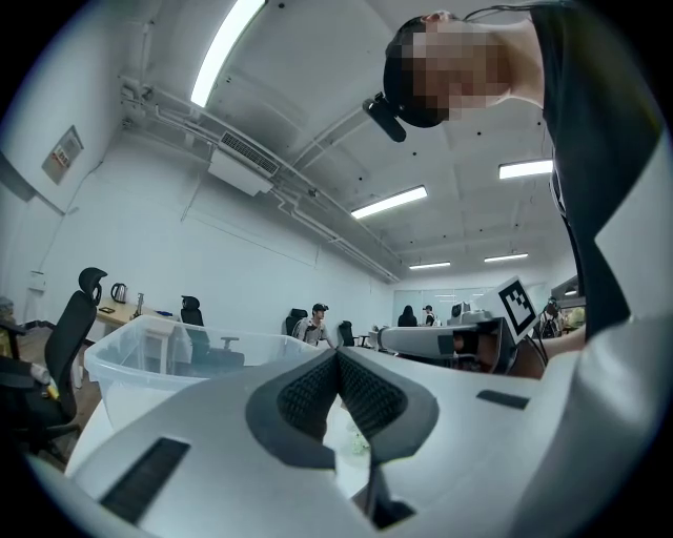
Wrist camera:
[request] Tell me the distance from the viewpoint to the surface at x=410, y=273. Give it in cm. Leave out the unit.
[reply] 580.4
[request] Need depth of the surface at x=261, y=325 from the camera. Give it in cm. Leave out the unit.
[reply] 252.9
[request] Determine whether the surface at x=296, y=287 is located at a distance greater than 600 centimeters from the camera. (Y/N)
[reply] N
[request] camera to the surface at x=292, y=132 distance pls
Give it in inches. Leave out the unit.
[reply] 72.1
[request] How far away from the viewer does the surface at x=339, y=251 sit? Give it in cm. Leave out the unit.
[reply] 422.3
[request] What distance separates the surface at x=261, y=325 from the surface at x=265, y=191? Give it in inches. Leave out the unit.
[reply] 88.2
